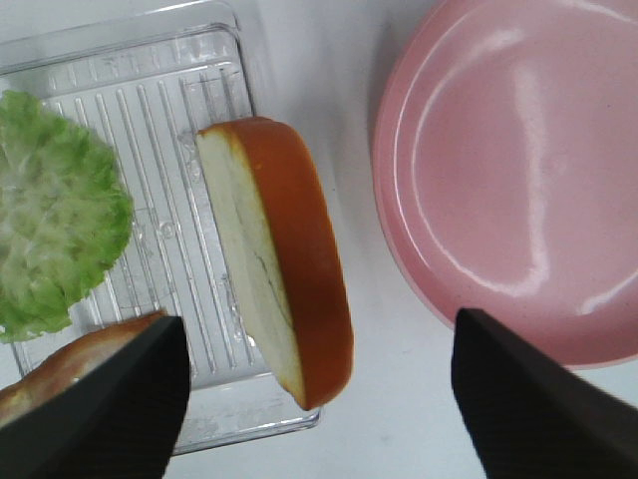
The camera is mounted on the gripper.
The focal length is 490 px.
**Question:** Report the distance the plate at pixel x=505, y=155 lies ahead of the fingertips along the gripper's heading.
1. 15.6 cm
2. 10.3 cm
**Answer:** 1.

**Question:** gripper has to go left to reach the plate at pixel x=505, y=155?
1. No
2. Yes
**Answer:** 1.

